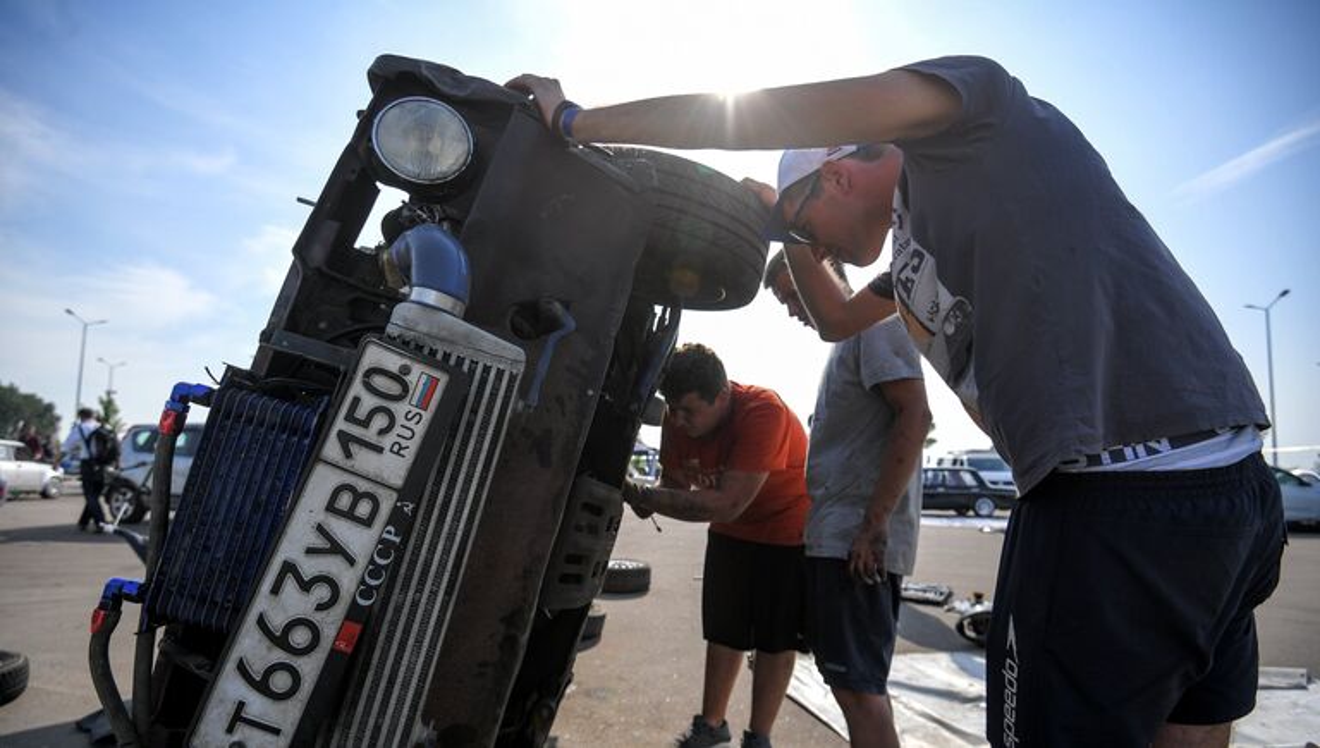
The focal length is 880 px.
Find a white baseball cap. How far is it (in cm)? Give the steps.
Location: (796, 174)
Opposite edges: (765, 236), (820, 148)
Span in the image = sqrt((820 - 765)^2 + (236 - 148)^2) = 104 px
True span ≈ 16.0 cm
Depth = focal length * true span / span in the image = 880 * 16.0 / 104 = 135.4 cm
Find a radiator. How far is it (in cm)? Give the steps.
Location: (231, 506)
Opposite edges: (183, 623), (277, 399)
Span in the image = sqrt((277 - 183)^2 + (623 - 399)^2) = 243 px
True span ≈ 32.6 cm
Depth = focal length * true span / span in the image = 880 * 32.6 / 243 = 118.1 cm
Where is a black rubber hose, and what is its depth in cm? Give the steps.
Location: (153, 557)
Opposite edges: (140, 729), (167, 434)
Span in the image = sqrt((167 - 140)^2 + (729 - 434)^2) = 296 px
True span ≈ 40.8 cm
Depth = focal length * true span / span in the image = 880 * 40.8 / 296 = 121.3 cm
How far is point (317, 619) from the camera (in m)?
0.992
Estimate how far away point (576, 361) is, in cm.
129.4
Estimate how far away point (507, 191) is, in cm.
126.0
